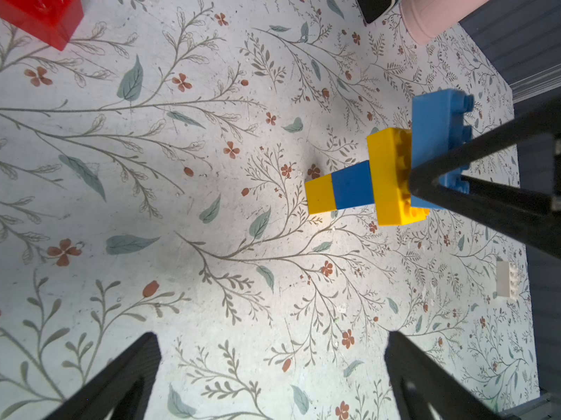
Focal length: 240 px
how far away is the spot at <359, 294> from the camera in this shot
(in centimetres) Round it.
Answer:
about 27 centimetres
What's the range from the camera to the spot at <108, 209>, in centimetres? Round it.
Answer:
about 15 centimetres
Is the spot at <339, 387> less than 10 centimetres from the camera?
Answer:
nope
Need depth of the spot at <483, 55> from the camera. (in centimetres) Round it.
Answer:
about 58 centimetres
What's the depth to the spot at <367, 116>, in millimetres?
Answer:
about 315 millimetres
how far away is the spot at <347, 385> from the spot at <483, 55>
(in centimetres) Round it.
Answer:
about 74 centimetres
